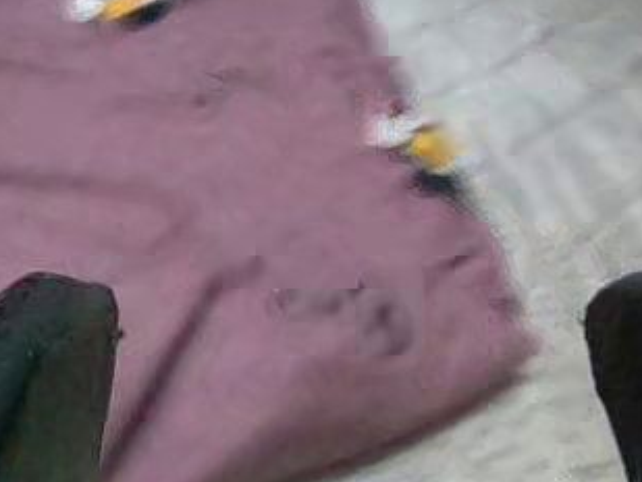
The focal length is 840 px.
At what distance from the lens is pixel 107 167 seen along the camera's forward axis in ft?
1.710

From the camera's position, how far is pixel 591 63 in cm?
81.2

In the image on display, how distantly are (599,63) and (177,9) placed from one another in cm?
40.0

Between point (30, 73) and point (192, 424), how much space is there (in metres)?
0.407

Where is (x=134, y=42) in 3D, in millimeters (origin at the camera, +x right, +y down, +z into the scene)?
(-154, -163, 691)

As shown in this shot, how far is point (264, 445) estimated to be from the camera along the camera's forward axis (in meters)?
0.329

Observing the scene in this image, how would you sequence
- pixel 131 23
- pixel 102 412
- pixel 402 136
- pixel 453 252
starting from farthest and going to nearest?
pixel 131 23, pixel 402 136, pixel 453 252, pixel 102 412

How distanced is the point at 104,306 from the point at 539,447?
34.9 centimetres

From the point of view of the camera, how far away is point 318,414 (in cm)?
34.6

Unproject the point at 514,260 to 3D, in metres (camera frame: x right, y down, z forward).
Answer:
(0.120, 0.012, 0.532)

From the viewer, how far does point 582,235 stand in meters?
0.565

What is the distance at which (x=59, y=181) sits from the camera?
0.503m

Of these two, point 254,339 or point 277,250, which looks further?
point 277,250

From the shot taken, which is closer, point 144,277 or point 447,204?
point 144,277

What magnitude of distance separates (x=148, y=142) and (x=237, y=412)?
0.276 meters

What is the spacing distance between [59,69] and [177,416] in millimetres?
404

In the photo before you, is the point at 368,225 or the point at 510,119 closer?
the point at 368,225

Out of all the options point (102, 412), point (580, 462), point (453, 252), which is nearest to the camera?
point (102, 412)

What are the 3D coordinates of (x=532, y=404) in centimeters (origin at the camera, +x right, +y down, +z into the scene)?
(10.7, 8.2, 43.0)

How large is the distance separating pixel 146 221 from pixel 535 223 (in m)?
0.259

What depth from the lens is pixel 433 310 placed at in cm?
41.4

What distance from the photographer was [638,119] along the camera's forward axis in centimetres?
72.4

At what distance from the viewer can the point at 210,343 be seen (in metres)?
0.335
